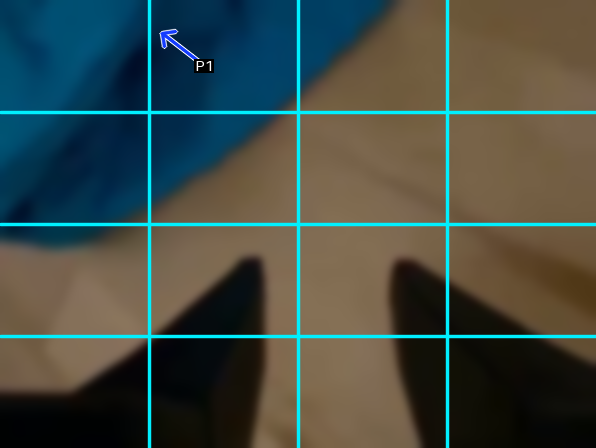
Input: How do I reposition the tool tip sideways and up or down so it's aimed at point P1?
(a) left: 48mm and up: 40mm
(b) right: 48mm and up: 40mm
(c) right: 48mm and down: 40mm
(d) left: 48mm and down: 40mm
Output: (a) left: 48mm and up: 40mm
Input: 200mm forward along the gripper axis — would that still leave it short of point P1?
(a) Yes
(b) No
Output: (b) No
